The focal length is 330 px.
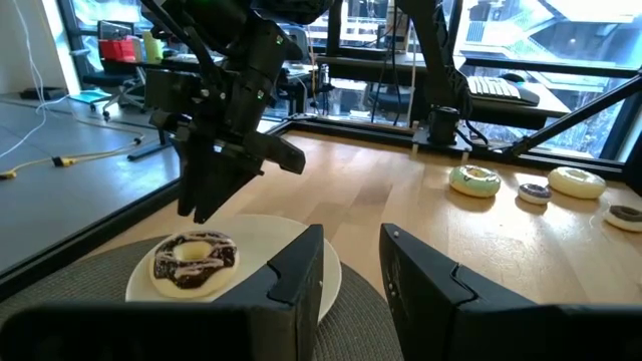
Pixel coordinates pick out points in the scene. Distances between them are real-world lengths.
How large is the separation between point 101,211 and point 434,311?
2400 millimetres

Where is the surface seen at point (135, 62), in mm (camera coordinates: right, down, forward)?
(-1339, -865, 2292)

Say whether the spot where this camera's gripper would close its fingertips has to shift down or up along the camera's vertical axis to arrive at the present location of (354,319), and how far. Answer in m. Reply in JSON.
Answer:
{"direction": "down", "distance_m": 0.103}

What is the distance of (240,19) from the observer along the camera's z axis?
28.7 centimetres

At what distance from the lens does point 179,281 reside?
28.4 centimetres

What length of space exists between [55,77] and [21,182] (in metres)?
2.453

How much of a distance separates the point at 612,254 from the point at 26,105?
5451 millimetres

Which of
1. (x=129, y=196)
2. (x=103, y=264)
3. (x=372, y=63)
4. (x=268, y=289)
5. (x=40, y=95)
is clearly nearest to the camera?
(x=268, y=289)

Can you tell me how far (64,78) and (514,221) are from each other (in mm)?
5164

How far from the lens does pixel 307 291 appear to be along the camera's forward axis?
71 millimetres

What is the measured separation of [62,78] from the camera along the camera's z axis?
400.1 centimetres

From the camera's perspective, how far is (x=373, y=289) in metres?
0.329

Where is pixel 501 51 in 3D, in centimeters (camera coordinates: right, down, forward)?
(169.7, -126.7, 307.7)

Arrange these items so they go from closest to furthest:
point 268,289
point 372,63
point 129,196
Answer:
1. point 268,289
2. point 372,63
3. point 129,196

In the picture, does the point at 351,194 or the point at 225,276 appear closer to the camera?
the point at 225,276

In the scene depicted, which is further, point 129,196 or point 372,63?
point 129,196

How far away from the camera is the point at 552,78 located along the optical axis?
3.043 meters

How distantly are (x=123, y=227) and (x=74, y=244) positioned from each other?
5.6cm

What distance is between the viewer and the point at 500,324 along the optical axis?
0.150 feet

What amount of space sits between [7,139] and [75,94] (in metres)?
1.349

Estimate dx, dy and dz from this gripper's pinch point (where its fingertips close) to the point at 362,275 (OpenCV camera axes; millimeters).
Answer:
(32, 79, 239)

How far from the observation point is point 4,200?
2.061 meters

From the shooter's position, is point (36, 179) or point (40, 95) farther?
point (40, 95)

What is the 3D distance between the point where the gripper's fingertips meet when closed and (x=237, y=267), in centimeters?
23.0

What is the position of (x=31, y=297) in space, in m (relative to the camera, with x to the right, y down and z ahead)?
(-0.266, 0.103, 0.293)

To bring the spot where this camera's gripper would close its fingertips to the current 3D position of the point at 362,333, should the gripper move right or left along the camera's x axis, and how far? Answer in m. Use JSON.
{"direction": "right", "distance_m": 0.023}

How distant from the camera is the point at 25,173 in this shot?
94.04 inches
